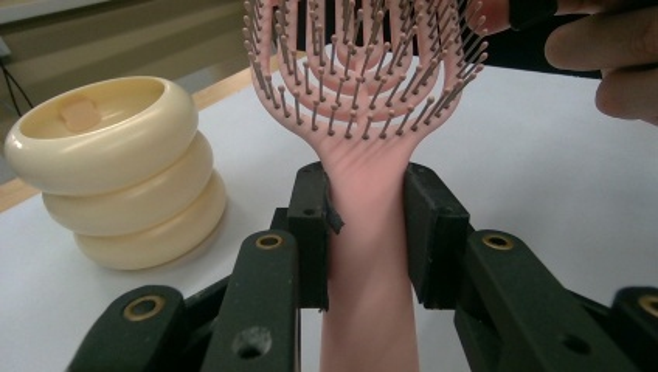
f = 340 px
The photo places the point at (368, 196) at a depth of ten centimetres.
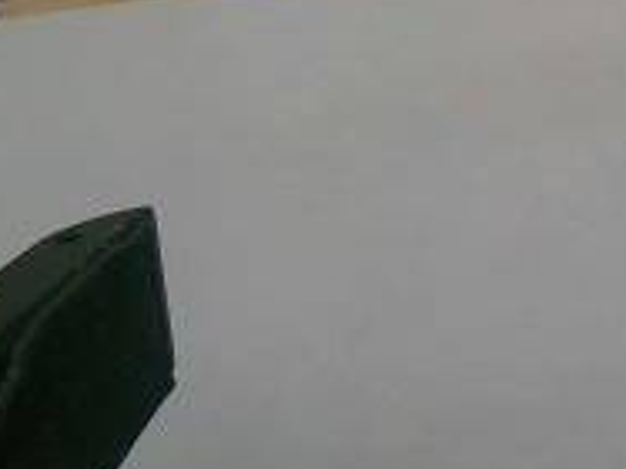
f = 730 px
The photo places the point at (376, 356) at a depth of eighteen centimetres.
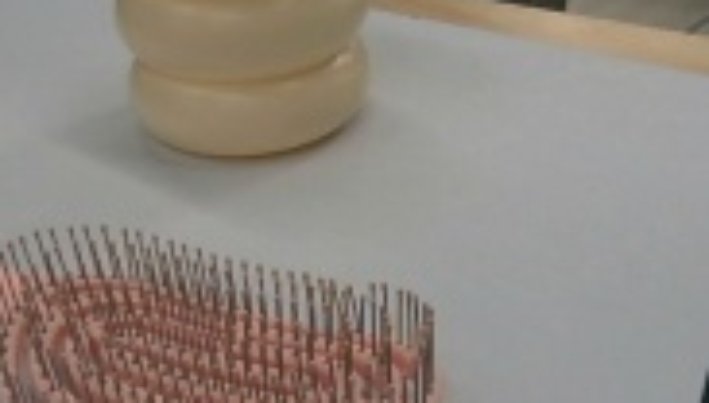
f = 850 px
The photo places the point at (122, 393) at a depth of twenty centimetres.
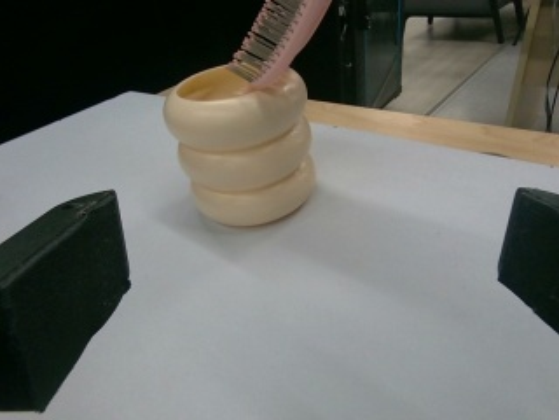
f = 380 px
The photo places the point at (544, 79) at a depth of one hundred twenty-two centimetres.
